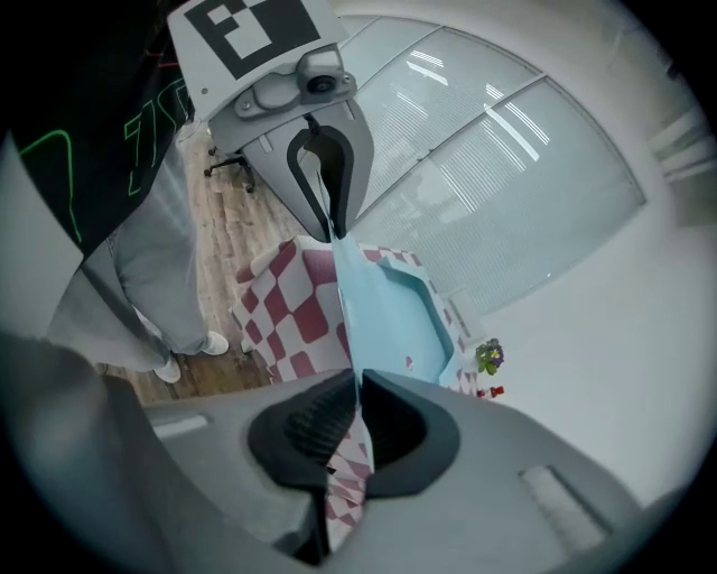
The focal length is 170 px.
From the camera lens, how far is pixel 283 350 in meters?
0.34

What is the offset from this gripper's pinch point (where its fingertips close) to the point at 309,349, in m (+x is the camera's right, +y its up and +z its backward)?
(-0.083, -0.060, -0.176)

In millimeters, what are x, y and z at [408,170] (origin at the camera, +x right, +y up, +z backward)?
(348, 836, -1067)

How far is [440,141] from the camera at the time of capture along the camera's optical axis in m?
0.89

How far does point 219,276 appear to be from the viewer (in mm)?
799

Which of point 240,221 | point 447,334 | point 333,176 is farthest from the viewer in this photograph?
point 240,221

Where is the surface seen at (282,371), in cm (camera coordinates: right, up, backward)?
(-19.1, -21.2, -36.8)

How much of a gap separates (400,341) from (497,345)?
15.99 inches

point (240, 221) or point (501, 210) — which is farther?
point (240, 221)

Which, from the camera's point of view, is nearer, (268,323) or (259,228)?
(268,323)

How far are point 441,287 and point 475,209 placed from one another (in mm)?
549

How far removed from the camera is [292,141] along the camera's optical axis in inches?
3.57

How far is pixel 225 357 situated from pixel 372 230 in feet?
4.20

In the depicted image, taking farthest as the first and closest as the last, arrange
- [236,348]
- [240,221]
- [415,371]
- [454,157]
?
[240,221] → [454,157] → [236,348] → [415,371]

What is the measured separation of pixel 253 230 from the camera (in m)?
1.09

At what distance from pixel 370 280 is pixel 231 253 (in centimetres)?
102.1

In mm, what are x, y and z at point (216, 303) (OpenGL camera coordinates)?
(-765, -94, -737)

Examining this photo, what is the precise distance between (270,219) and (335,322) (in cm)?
138.0

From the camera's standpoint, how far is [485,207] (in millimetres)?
835

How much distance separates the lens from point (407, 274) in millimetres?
423

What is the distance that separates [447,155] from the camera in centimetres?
89.3

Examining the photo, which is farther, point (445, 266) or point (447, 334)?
point (445, 266)

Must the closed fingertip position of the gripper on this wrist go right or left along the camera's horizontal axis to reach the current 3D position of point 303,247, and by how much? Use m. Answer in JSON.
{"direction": "left", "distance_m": 0.085}

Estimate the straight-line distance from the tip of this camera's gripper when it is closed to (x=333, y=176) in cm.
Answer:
15.3

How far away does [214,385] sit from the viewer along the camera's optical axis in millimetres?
562

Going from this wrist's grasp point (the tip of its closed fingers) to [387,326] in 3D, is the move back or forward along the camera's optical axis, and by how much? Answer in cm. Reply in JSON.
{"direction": "forward", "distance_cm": 20.8}

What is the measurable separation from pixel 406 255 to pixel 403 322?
0.34m
